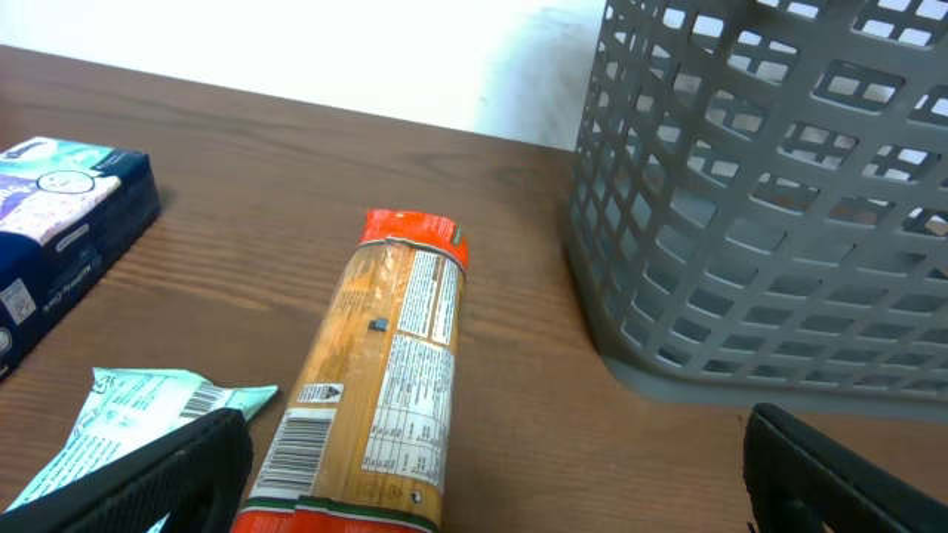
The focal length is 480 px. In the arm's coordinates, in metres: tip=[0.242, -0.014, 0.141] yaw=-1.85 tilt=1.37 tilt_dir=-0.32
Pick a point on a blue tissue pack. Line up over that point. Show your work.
Blue tissue pack: at (80, 208)
Spot straight below the gripper: below the image
Offset right in the image ≈ -0.217 m
Offset up in the image ≈ 0.187 m
Image right, in the arm's axes = (cos(yaw), sin(yaw)) = (cos(-1.85), sin(-1.85)) = (-0.276, -0.961)
Image up, in the arm's axes = (-sin(yaw), cos(yaw)) = (0.961, -0.276)
Move = offset right × image right + offset up × image up = -0.217 × (-0.276, -0.961) + 0.187 × (0.961, -0.276) = (0.240, 0.157) m
New position = tip + move = (0.242, -0.014) + (0.240, 0.157) = (0.482, 0.143) m
Length of the move = √(0.240² + 0.157²) = 0.287 m
Lined up before moving (within 0.02 m)? 0.287 ≥ 0.02, so no
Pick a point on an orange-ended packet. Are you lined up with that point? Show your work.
Orange-ended packet: at (350, 478)
Spot straight below the gripper: below the image
Offset right in the image ≈ -0.032 m
Offset up in the image ≈ 0.052 m
Image right, in the arm's axes = (cos(yaw), sin(yaw)) = (cos(-1.85), sin(-1.85)) = (-0.276, -0.961)
Image up, in the arm's axes = (-sin(yaw), cos(yaw)) = (0.961, -0.276)
Move = offset right × image right + offset up × image up = -0.032 × (-0.276, -0.961) + 0.052 × (0.961, -0.276) = (0.059, 0.016) m
New position = tip + move = (0.242, -0.014) + (0.059, 0.016) = (0.301, 0.002) m
Length of the move = √(0.059² + 0.016²) = 0.061 m
Lined up (within 0.02 m)? 0.061 ≥ 0.02, so no
